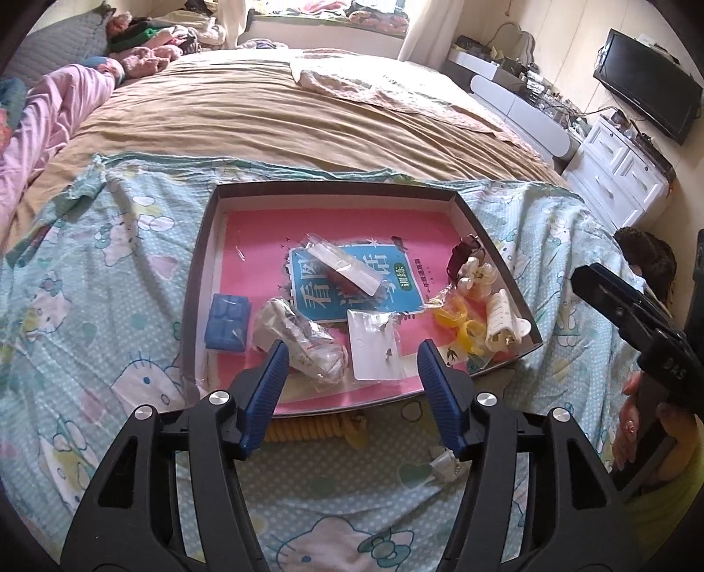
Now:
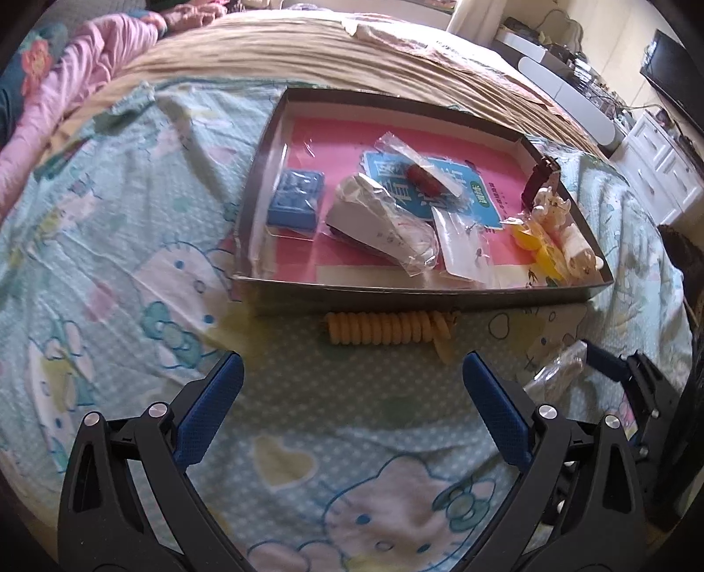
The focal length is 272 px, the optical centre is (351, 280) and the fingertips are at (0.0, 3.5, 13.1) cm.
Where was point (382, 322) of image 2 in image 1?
[300, 427]
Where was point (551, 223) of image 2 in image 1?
[477, 294]
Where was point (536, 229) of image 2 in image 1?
[458, 306]
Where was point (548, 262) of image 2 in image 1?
[467, 342]
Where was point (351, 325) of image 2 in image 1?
[276, 431]
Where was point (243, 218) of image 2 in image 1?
[185, 351]
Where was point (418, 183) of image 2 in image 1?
[338, 283]
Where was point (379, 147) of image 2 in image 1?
[303, 243]
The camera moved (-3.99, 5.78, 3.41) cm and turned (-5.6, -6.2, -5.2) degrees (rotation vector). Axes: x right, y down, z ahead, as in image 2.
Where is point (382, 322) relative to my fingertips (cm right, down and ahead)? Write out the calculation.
Match in image 1: (300, 427)
Lens distortion: too large to triangulate
Depth by eye ~ 13.8 cm
Right of the camera = (x - centre x) * depth / focal length = (382 - 351) * 13.8 / 272 = 1.6 cm
Down from the camera = (y - centre y) * depth / focal length = (322 - 280) * 13.8 / 272 = 2.1 cm
Offset = (right, down, depth) - fingertips = (1.6, 2.1, 13.8) - (0.0, 3.5, 13.1) = (1.6, -1.4, 0.7) cm
Between the fingers? maybe
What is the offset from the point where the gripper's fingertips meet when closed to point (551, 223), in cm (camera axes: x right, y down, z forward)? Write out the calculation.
Match in image 1: (477, 294)
Lens distortion: too large to triangulate
Depth by eye ~ 20.5 cm
Right of the camera ~ 19.3 cm
Down from the camera ~ -5.5 cm
Offset = (right, down, depth) - fingertips = (19.3, -5.5, 20.5) - (0.0, 3.5, 13.1) = (19.3, -9.0, 7.4) cm
Between the fingers? no
